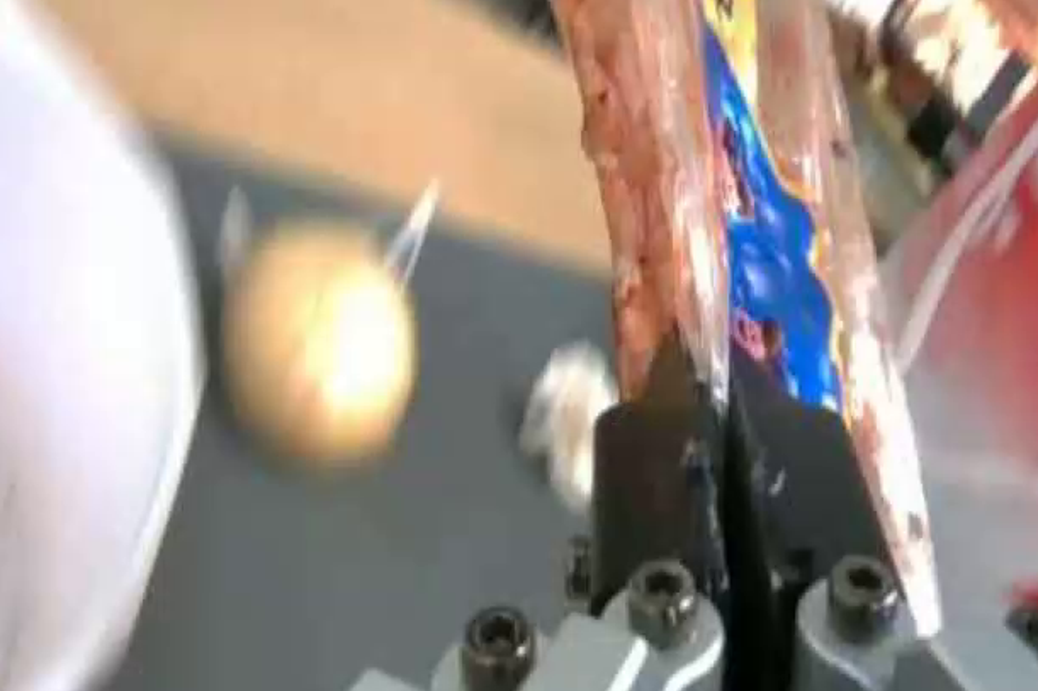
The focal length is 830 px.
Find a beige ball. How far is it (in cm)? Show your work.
Position in the image: (318, 335)
Edge pixels: (223, 344), (415, 344)
Size in the image = 415 - 223 = 192 px
Physical size ≈ 6.9 cm
Distance = focal length * physical size / size in the image = 830 * 6.9 / 192 = 29.8 cm
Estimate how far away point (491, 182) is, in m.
0.547
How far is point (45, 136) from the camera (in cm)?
21.5
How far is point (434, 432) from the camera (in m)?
0.378
